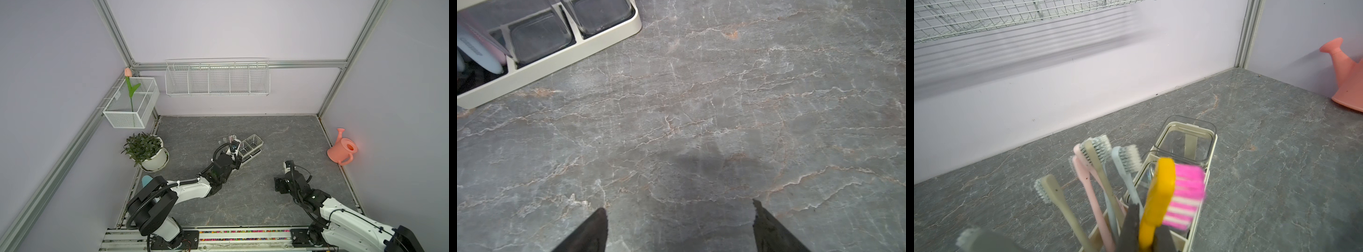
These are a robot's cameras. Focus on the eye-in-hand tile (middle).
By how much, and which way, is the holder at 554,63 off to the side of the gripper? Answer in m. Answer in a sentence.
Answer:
I need to move sideways to line up with the holder at 554,63, and the move is 0.149 m left.
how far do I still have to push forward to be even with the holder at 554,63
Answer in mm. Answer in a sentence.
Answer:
To be level with the holder at 554,63, the gripper must still advance 143 mm.
